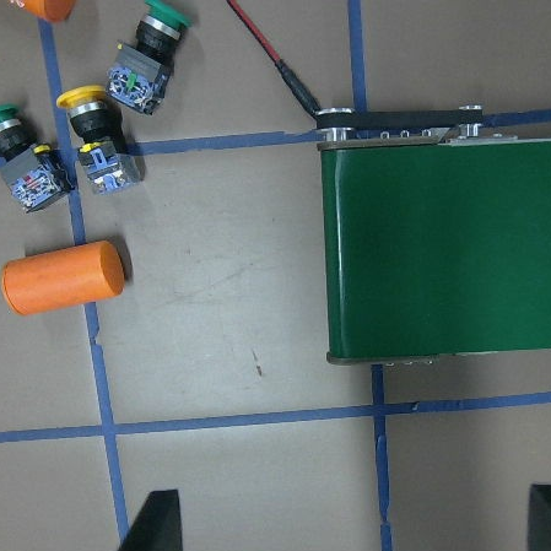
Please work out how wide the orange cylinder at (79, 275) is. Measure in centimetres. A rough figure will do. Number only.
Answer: 4
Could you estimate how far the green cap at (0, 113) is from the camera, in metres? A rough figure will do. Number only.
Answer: 0.43
